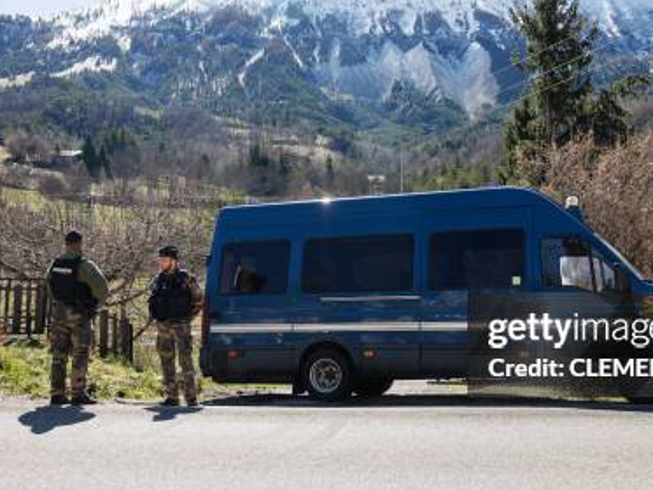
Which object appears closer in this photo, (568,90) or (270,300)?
(270,300)

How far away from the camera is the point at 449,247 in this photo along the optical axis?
37.4 ft

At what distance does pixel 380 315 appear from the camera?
11603 mm

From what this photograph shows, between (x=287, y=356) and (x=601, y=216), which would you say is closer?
(x=287, y=356)

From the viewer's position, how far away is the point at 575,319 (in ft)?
34.9

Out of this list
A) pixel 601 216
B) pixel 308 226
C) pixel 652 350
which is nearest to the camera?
pixel 652 350

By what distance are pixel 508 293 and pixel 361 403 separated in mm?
2358

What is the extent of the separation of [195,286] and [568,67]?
30.2 meters

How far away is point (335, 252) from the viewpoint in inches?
476

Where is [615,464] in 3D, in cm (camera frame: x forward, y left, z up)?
(658, -223, -170)

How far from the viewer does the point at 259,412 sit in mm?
9745

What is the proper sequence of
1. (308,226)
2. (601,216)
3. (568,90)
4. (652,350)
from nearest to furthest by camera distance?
(652,350), (308,226), (601,216), (568,90)

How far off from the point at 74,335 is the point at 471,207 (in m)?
5.29

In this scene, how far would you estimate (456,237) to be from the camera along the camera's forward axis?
448 inches

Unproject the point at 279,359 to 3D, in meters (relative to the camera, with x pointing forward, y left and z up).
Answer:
(12.17, 0.66, -1.61)

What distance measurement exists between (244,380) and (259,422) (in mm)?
3658

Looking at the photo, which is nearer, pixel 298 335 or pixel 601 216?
pixel 298 335

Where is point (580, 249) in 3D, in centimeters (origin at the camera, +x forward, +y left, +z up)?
(1077, -322, -6)

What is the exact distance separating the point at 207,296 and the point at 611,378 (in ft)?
19.1

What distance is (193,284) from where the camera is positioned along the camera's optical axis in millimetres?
11338

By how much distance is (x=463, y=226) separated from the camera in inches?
447

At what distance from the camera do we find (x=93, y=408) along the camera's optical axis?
32.5ft

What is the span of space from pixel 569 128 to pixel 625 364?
29.1m
